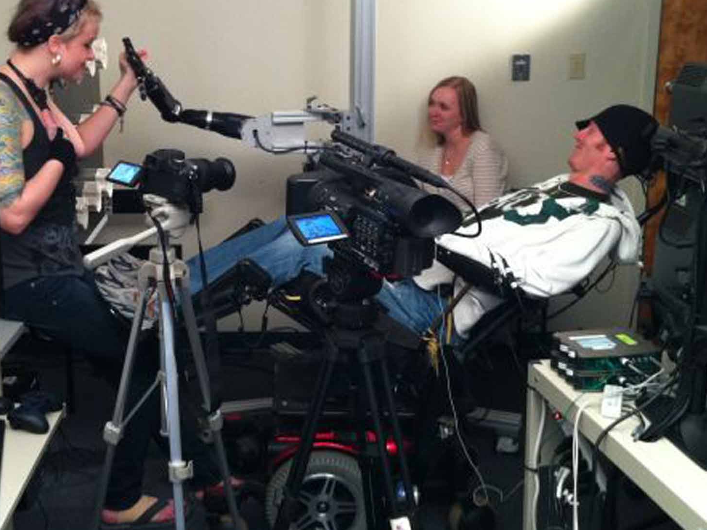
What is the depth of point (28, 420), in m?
1.954
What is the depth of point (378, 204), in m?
1.672
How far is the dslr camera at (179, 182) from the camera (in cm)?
198.9
